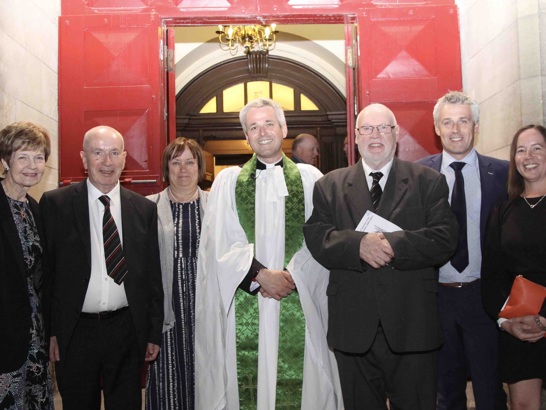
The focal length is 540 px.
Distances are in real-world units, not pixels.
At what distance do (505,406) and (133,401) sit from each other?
1.84 metres

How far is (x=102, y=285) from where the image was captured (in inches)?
103

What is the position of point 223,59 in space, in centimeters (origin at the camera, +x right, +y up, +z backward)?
(-79, 232, -866)

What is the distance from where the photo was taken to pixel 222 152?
10.6 meters

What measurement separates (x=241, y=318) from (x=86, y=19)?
3.28 metres

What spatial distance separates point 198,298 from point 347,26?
3268 mm

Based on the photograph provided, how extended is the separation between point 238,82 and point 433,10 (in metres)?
4.57

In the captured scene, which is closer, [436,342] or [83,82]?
[436,342]

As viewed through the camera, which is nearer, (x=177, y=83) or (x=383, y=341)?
(x=383, y=341)

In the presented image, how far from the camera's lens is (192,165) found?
3291mm

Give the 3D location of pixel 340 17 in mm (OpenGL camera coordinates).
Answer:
(607, 1686, -4871)

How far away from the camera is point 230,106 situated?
9081 millimetres

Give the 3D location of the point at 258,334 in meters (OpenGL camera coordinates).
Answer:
(-0.08, -0.69, -2.89)

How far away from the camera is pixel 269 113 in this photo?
9.52 ft

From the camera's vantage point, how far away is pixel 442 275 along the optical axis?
108 inches

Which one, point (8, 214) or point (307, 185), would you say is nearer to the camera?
point (8, 214)

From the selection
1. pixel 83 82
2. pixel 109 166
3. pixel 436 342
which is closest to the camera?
pixel 436 342

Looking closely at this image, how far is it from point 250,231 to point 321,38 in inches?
228

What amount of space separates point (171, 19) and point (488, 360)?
3.80 meters

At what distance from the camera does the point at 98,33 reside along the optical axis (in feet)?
15.7

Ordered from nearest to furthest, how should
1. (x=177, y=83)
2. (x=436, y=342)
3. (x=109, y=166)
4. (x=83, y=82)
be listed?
(x=436, y=342) → (x=109, y=166) → (x=83, y=82) → (x=177, y=83)

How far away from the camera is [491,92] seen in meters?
4.28

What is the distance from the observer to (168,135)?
5.01 meters
